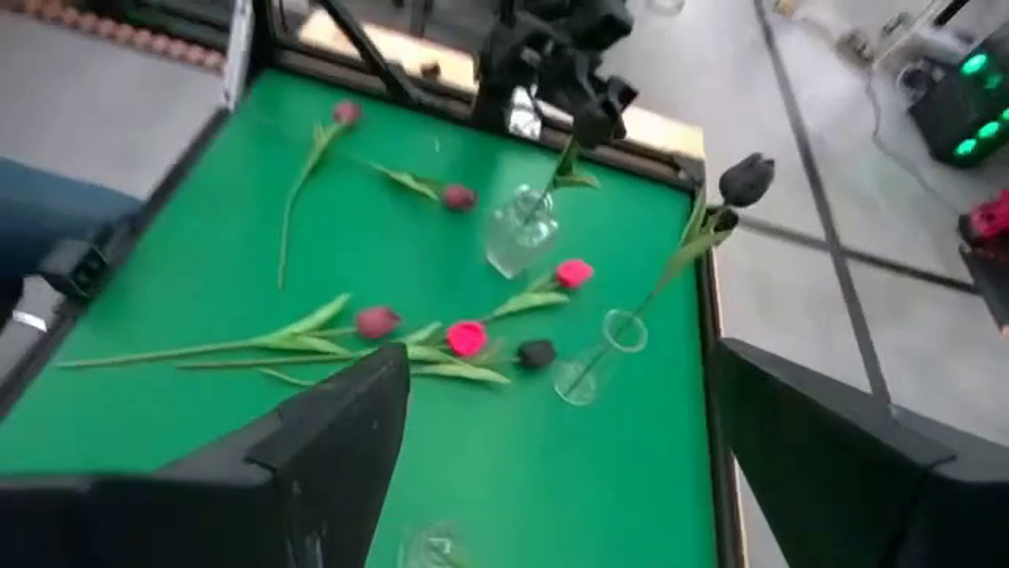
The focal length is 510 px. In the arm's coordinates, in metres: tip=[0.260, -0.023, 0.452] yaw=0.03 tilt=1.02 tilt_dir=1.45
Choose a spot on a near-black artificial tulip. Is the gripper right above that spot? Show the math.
Near-black artificial tulip: pixel (748, 179)
Spot straight below the gripper: below the picture
Gap right in the picture ≈ 0.218 m
Gap up in the picture ≈ 0.256 m
Picture right, in the arm's axes = (cos(yaw), sin(yaw)) = (cos(0.03), sin(0.03)) = (1.000, 0.030)
Picture up, in the arm's axes = (-sin(yaw), cos(yaw)) = (-0.030, 1.000)
Move = gap right * picture right + gap up * picture up = 0.218 * (1.000, 0.030) + 0.256 * (-0.030, 1.000) = (0.210, 0.263) m
Target = tip + move = (0.260, -0.023) + (0.210, 0.263) = (0.470, 0.240) m
Distance to move = sqrt(0.210^2 + 0.263^2) = 0.337 m
Lined up (within 0.02 m)? 0.337 >= 0.02, so no
